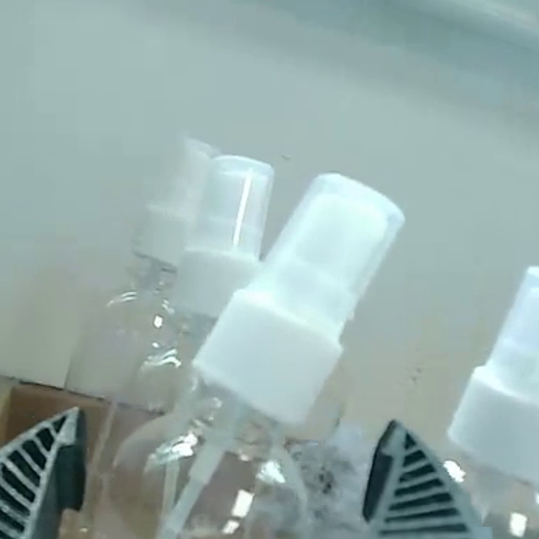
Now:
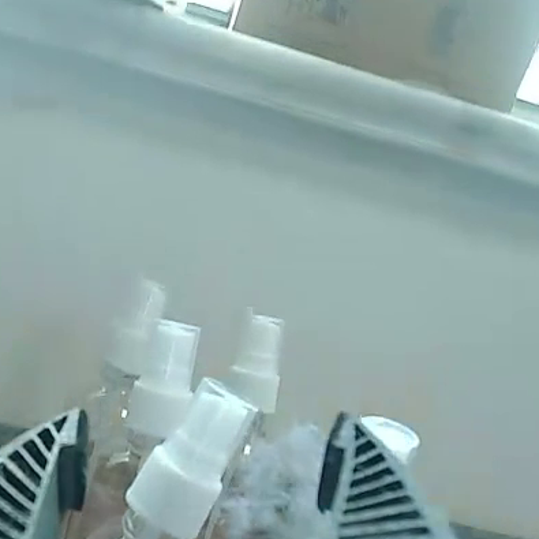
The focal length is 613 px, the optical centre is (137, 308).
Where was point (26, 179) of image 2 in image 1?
[28, 72]
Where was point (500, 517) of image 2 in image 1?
out of view
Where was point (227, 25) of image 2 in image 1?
out of view
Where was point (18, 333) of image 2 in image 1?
[19, 264]
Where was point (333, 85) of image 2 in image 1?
out of view
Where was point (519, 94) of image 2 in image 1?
out of view
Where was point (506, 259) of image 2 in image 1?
out of view
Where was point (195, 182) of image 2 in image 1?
[230, 75]
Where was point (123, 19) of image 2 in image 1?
out of view
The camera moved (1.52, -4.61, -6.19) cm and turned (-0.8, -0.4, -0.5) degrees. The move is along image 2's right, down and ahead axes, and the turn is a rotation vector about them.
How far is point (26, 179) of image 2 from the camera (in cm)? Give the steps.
Match in image 1: (28, 72)
Lens distortion: small
Without the rotation = (28, 72) rotated by (0.8, 0.4, 0.5) degrees = (34, 61)
Shift in y = 61 − 179 = -118 px
Pixels from centre = 61 − 308 = -247 px
Depth = (focal length × move down − pixels from centre × move ahead) / shift = (613 × (-4.61) − (-247) × (-6.19)) / (-118) = (-2825.93 − 1528.93) / (-118) = -4354.86 / (-118) = 36.9 cm
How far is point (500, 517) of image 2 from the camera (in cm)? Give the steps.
Match in image 1: out of view, so can't triangulate
Depth by eye ≈ 44.6 cm
